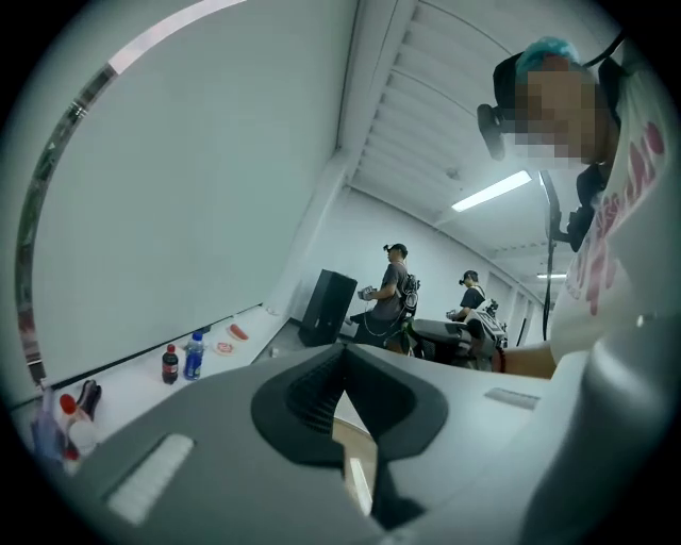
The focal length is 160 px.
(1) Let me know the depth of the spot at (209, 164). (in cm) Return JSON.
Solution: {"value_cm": 37.8}
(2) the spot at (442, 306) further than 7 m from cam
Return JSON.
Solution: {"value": false}
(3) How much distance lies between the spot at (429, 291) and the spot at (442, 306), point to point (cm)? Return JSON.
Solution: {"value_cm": 49.4}
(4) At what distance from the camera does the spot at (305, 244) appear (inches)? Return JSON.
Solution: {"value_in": 69.6}
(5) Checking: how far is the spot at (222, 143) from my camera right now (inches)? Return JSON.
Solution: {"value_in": 15.0}
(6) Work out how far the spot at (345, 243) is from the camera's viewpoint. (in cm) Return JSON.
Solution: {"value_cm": 292.6}
